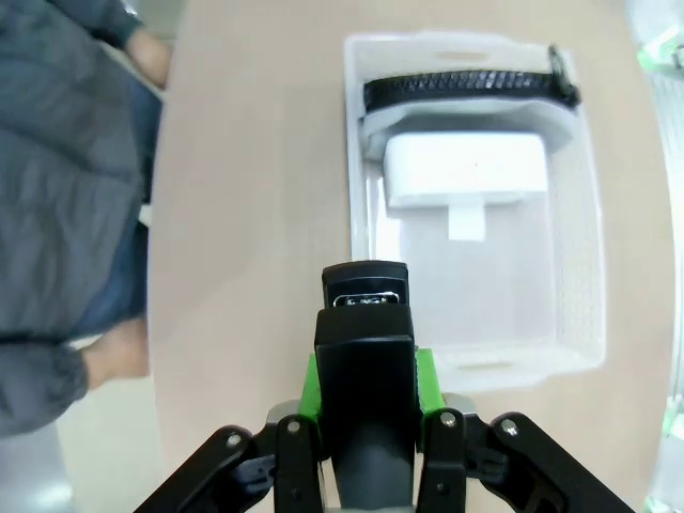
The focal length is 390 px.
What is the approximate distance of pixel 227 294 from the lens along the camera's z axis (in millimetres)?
364

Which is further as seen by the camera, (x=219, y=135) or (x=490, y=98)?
(x=219, y=135)

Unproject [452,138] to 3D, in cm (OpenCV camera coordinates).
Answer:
(8.6, -9.7, 28.5)

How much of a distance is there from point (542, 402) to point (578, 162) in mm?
236

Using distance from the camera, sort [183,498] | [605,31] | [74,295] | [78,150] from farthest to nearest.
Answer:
1. [605,31]
2. [74,295]
3. [78,150]
4. [183,498]

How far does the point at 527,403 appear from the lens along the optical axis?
1.122 feet

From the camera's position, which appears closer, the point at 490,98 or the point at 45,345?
the point at 490,98

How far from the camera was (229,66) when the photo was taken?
38.0 centimetres

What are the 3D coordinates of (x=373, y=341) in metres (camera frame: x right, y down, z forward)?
(0.009, 0.022, 0.108)

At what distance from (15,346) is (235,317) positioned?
0.739 ft

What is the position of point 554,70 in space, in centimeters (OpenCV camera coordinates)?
(16.8, -15.3, 24.9)

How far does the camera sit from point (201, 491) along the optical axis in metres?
0.081

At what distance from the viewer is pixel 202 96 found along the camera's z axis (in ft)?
1.245

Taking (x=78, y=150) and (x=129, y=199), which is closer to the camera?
(x=78, y=150)

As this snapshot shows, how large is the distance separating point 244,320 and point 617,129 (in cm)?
46.3

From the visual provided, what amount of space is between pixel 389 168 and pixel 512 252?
5.94 inches

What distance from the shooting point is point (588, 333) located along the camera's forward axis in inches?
11.37

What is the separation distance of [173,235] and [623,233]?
483 mm

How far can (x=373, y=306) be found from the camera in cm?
12.2

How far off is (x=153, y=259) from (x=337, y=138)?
0.225m

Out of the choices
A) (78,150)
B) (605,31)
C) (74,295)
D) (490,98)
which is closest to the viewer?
(490,98)

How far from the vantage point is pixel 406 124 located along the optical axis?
0.290 metres

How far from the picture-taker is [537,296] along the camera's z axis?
347mm
